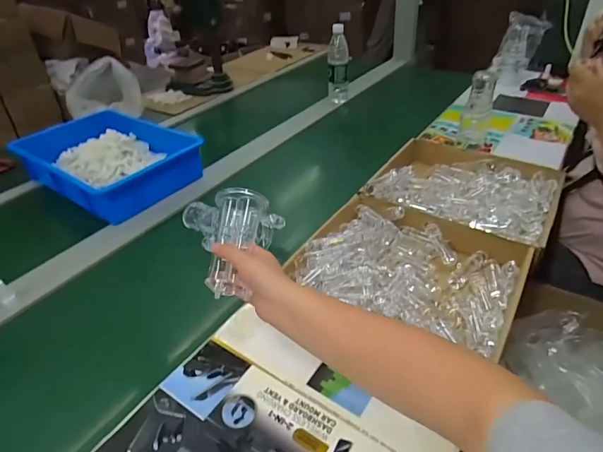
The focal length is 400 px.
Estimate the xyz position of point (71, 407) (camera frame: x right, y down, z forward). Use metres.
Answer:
(-0.436, 0.345, 0.754)

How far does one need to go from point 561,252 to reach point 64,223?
1280 millimetres

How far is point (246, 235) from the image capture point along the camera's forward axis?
20.41 inches

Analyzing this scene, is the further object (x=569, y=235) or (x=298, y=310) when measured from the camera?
(x=569, y=235)

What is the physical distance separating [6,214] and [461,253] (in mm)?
1103

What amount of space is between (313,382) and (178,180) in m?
0.576

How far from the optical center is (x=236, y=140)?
1640mm

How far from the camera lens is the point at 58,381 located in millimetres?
737

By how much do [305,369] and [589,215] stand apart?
0.673 m

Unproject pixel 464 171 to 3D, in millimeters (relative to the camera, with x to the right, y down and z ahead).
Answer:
(358, -118, 870)

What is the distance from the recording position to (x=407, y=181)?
0.819m

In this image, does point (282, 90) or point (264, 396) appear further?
point (282, 90)

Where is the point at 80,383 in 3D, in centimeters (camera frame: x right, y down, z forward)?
(-42.7, 30.4, 76.9)

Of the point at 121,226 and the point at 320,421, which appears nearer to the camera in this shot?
the point at 320,421

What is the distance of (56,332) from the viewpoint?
28.86 inches

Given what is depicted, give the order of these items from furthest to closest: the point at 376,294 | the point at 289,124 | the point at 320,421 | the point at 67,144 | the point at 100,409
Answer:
1. the point at 289,124
2. the point at 67,144
3. the point at 100,409
4. the point at 376,294
5. the point at 320,421

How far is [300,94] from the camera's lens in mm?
1821

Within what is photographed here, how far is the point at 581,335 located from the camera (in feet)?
2.404

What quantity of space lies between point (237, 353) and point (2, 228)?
86.9 centimetres

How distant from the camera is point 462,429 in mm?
333

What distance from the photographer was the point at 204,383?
510mm

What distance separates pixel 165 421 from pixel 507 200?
669mm

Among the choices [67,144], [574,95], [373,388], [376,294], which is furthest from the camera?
[67,144]
